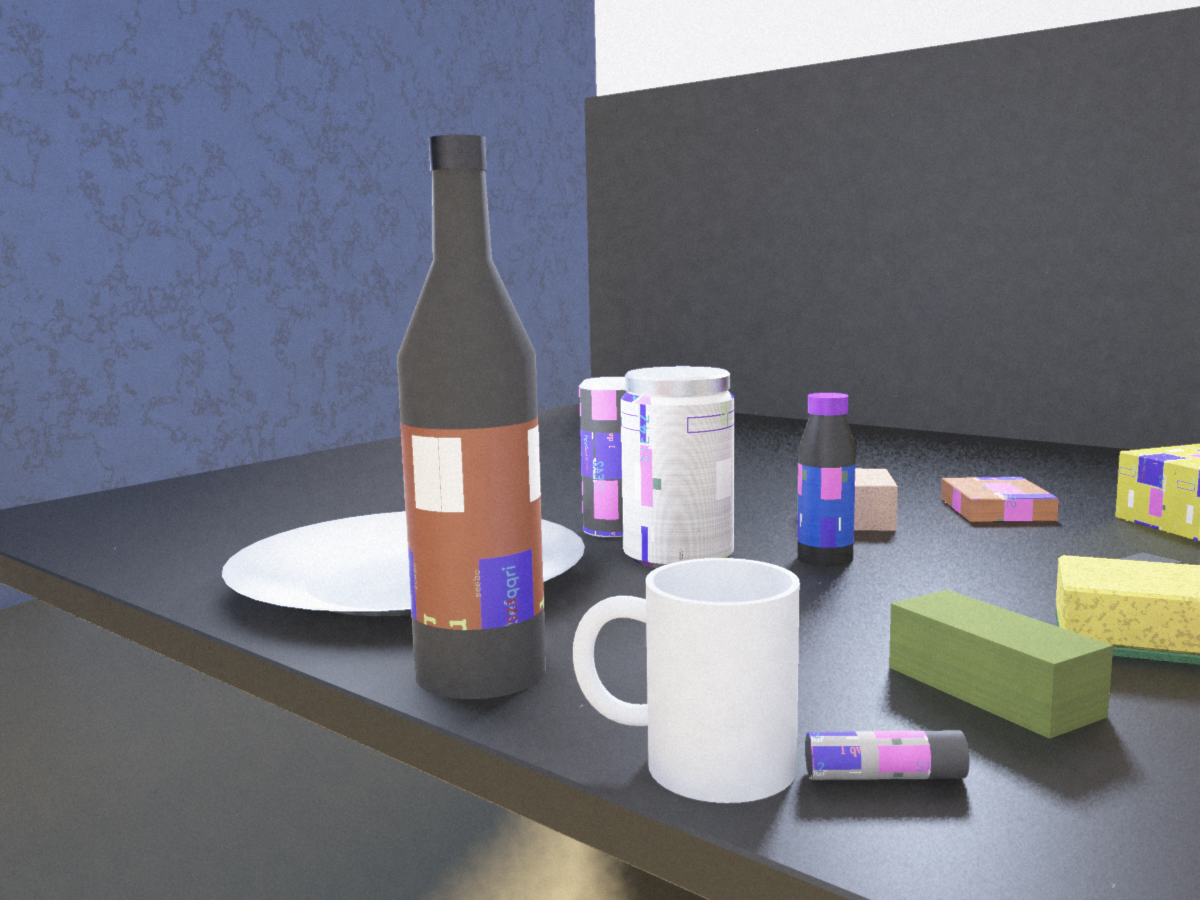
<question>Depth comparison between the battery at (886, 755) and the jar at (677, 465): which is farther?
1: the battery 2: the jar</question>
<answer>2</answer>
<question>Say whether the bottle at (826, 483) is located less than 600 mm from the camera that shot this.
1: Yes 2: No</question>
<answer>2</answer>
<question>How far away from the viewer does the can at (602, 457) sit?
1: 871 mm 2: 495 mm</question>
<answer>1</answer>
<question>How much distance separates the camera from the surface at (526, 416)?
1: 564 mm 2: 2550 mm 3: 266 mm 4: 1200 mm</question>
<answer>1</answer>
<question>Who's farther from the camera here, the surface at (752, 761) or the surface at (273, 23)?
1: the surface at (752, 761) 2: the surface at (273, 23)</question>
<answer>2</answer>
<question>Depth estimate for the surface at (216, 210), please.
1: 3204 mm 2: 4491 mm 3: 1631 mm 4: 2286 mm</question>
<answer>1</answer>
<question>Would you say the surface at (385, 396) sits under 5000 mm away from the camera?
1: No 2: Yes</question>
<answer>2</answer>
